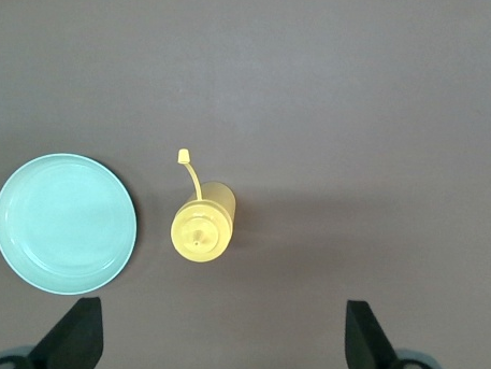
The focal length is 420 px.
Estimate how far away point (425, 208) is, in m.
0.584
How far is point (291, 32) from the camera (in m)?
0.570
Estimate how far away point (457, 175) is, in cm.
58.0
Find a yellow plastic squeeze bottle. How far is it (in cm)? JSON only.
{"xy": [203, 224], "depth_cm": 41.6}
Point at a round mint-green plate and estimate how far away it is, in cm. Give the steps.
Location: (65, 213)
Opposite edges: (66, 154), (66, 294)
Size in pixels = 294 - 154 = 140 px
Physical size ~ 19.6 cm
Distance = focal length * physical size / size in pixels = 420 * 19.6 / 140 = 58.8 cm
